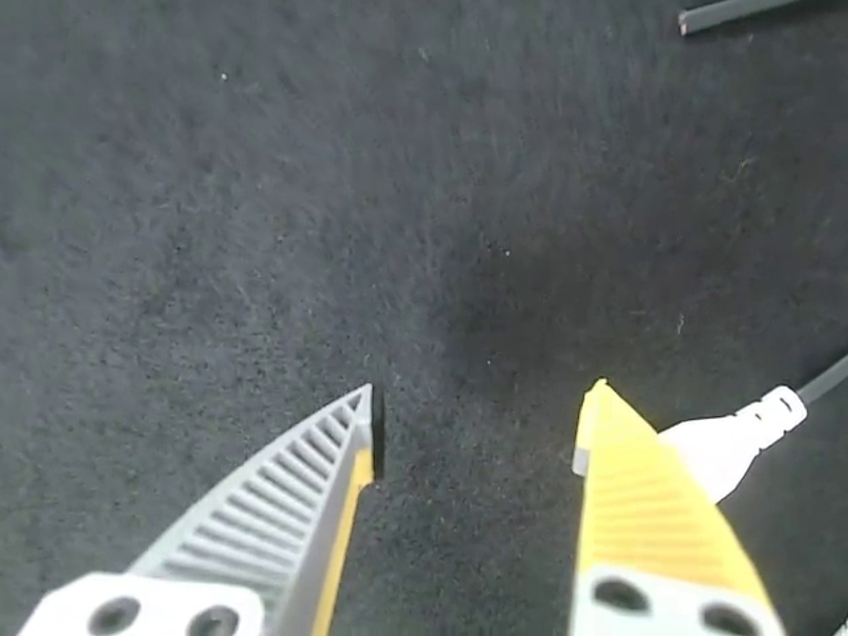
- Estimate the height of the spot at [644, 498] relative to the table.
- 6.1 centimetres.
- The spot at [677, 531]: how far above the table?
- 6.8 centimetres.
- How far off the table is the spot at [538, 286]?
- 0.0 centimetres.
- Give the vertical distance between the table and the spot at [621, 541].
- 7.0 centimetres.
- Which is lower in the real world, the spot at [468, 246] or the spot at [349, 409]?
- The spot at [468, 246].
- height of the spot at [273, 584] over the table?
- 7.9 centimetres.
